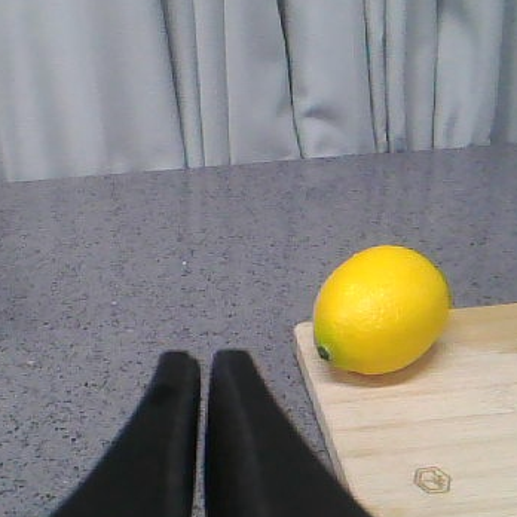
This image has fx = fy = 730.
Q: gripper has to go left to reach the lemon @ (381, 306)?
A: no
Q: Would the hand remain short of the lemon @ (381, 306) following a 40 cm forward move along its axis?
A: no
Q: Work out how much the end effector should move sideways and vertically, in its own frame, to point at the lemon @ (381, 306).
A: 9.9 cm right and 12.4 cm down
